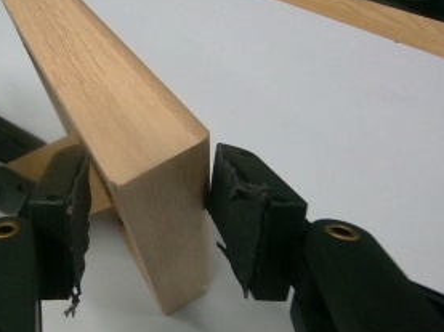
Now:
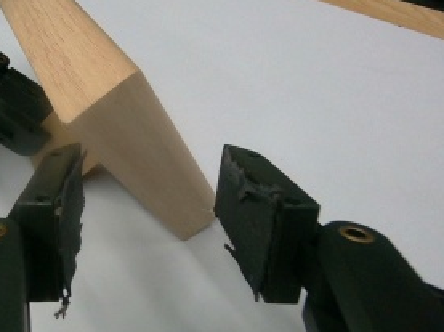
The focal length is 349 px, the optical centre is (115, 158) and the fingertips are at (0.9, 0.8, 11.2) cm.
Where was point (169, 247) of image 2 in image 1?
[156, 321]
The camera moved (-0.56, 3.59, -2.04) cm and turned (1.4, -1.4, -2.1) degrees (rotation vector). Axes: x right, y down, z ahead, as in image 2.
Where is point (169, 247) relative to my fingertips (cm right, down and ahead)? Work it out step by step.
Same point in image 1: (156, 321)
Lens distortion: small
With the camera's turn undone = (156, 321) rotated by (-1.4, 1.4, 2.1) degrees = (159, 334)
Shift in y = 334 - 247 = 87 px
Pixels from centre = 334 - 158 = 176 px
Depth = (focal length · move down - pixels from centre · move ahead) / shift = (349 · 3.59 - 176 · (-2.04)) / 87 = (1252.91 - (-359.04)) / 87 = 1611.95 / 87 = 18.5 cm
Right of the camera = (x - centre x) · depth / focal length = (169 - 115) · 18.5 / 349 = 2.9 cm
Down from the camera = (y - centre y) · depth / focal length = (247 - 158) · 18.5 / 349 = 4.7 cm
Offset = (right, down, depth) - fingertips = (2.9, 4.7, 18.5) - (0.9, 0.8, 11.2) = (2.0, 3.9, 7.3) cm
Between the fingers? no
